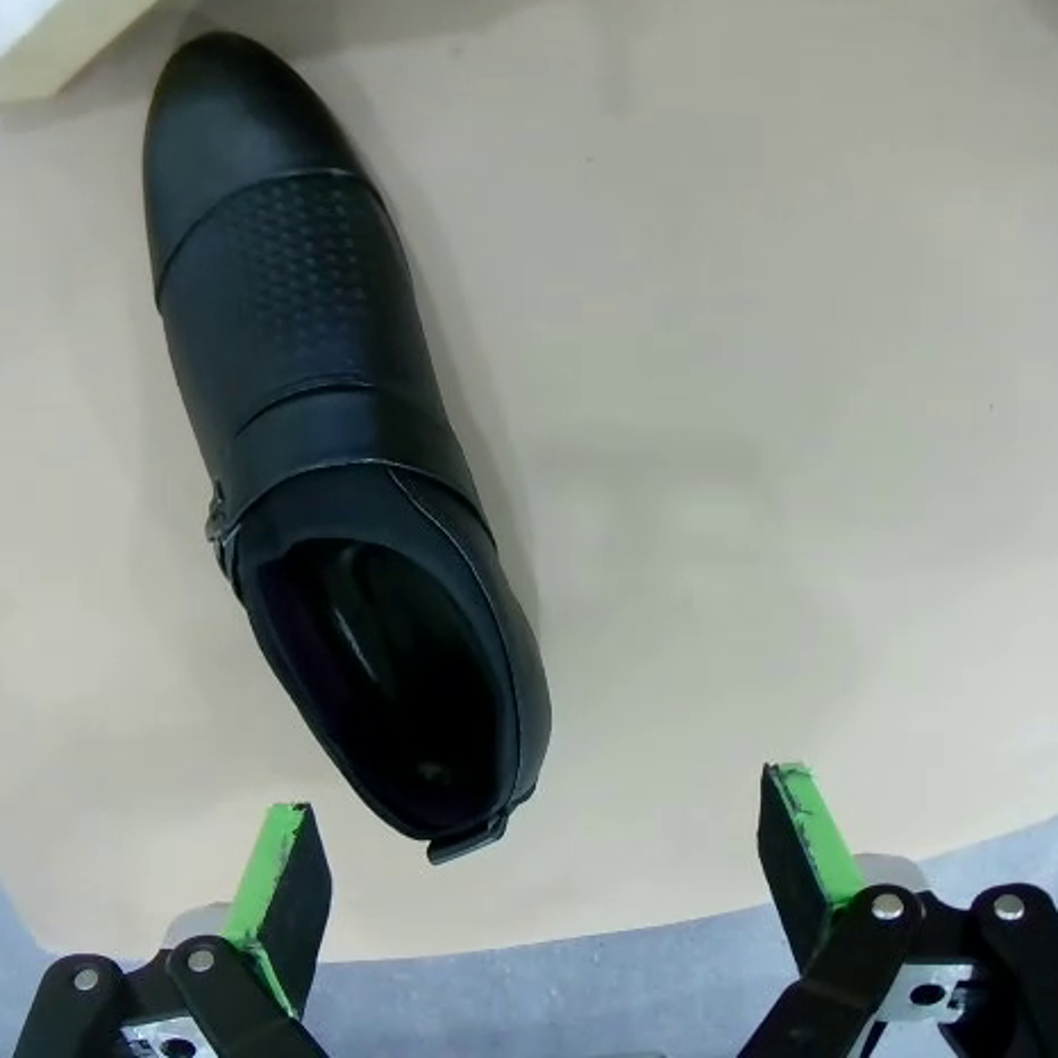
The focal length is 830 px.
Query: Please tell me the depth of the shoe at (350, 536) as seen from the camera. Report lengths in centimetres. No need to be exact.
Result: Approx. 19 centimetres.
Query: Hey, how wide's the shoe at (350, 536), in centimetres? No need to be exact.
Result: Approx. 7 centimetres.
